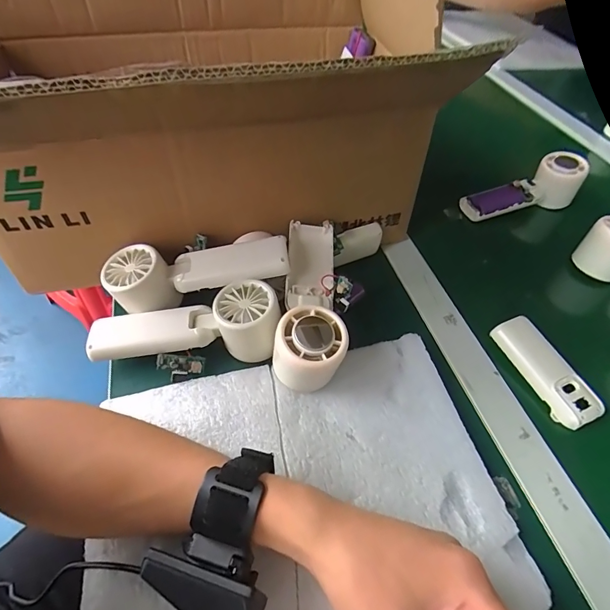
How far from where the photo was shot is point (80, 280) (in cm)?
38.6

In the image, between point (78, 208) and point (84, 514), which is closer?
point (84, 514)

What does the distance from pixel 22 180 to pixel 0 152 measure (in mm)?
23

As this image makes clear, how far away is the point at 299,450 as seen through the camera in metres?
0.302

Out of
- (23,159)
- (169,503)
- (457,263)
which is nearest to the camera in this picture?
(169,503)

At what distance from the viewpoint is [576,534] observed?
0.933ft

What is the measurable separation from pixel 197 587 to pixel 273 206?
11.79 inches

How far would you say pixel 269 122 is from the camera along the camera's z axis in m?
0.307

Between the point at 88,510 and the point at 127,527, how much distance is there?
0.025 meters

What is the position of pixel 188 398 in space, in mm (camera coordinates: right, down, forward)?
(-96, 77, 327)

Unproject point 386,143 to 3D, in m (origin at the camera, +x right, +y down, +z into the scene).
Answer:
(0.075, -0.150, 0.369)

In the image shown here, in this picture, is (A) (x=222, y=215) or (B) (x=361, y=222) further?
(B) (x=361, y=222)

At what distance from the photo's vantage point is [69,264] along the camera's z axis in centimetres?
37.1

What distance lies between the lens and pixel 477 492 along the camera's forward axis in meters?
0.288

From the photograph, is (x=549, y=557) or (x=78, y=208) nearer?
(x=549, y=557)

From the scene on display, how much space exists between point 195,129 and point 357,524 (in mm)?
280

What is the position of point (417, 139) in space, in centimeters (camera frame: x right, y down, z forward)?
(10.6, -15.5, 37.4)

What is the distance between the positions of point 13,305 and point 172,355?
122.3 centimetres

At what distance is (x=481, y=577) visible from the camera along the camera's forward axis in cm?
19.9

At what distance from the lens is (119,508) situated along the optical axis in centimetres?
23.3

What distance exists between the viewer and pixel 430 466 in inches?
11.82

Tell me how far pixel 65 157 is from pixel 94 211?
0.049 meters

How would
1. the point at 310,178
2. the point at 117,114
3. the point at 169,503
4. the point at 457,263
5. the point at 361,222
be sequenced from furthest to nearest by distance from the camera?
the point at 457,263 → the point at 361,222 → the point at 310,178 → the point at 117,114 → the point at 169,503
